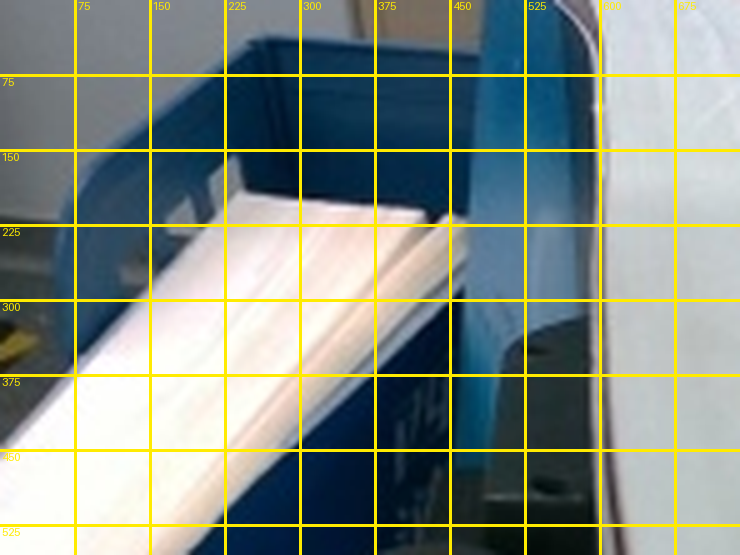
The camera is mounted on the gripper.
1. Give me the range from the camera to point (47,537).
7.1 inches
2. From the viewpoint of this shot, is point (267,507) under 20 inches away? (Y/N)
Y
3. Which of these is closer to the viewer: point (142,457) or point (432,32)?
point (142,457)
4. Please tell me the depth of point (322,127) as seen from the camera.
10.9 inches
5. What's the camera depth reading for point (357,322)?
8.6 inches
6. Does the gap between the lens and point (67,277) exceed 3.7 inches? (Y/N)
Y
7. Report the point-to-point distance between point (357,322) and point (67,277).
2.1 inches
